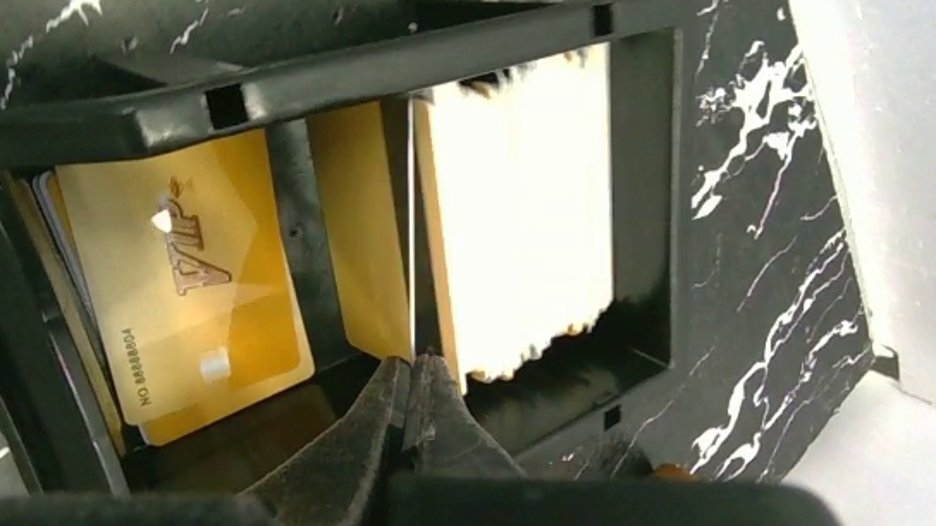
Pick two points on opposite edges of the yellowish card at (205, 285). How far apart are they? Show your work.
Real size ~ 5.3 cm
Edges: (94, 309), (286, 268)
Size in the image = sqrt((286 - 94)**2 + (309 - 268)**2) = 196 px
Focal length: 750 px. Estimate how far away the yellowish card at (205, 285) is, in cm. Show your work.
Depth = focal length * real size / size in the image = 750 * 5.3 / 196 = 20.3 cm
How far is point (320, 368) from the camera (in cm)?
24.5
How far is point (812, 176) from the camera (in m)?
0.385
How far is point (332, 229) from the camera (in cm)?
22.7
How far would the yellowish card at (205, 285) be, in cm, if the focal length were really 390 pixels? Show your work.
Depth = focal length * real size / size in the image = 390 * 5.3 / 196 = 10.5 cm
